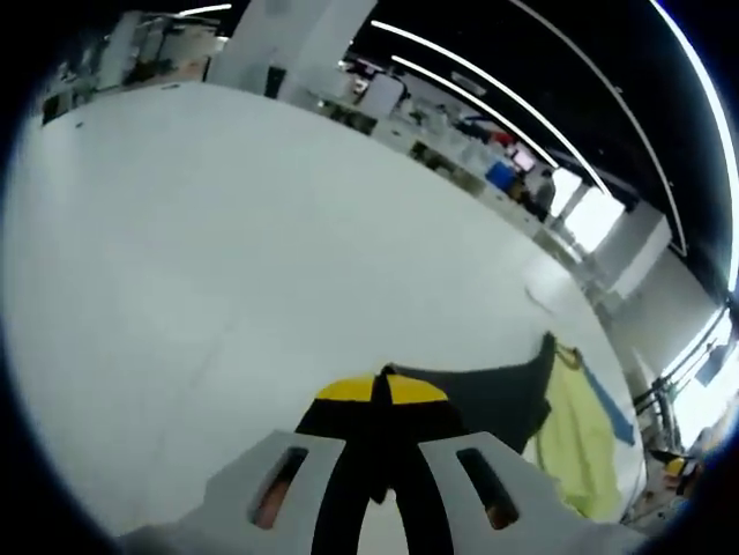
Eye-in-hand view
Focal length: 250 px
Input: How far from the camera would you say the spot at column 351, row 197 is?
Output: Estimated at 39.2 centimeters.
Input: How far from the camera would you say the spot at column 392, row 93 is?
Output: Estimated at 179.2 centimeters.
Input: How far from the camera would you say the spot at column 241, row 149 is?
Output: Estimated at 35.2 centimeters.
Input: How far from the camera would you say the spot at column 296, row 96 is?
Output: Estimated at 191.7 centimeters.
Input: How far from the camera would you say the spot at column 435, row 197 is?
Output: Estimated at 64.0 centimeters.
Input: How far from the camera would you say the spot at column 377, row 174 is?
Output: Estimated at 55.2 centimeters.
